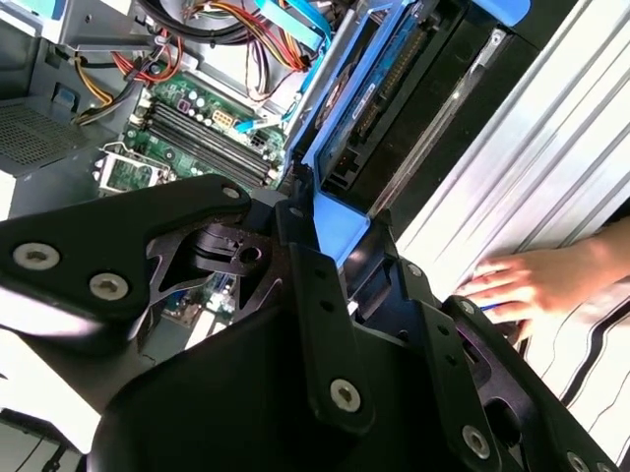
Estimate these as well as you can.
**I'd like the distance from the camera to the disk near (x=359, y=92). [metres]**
Roughly 0.147 m.

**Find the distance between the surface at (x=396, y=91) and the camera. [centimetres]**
Roughly 13.4 cm.

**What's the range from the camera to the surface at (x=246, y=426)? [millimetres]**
Roughly 59 mm.

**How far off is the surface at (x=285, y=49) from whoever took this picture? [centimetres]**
Roughly 31.8 cm.

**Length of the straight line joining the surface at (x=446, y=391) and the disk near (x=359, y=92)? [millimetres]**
Roughly 110 mm.

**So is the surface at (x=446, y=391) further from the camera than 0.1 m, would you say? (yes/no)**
No.

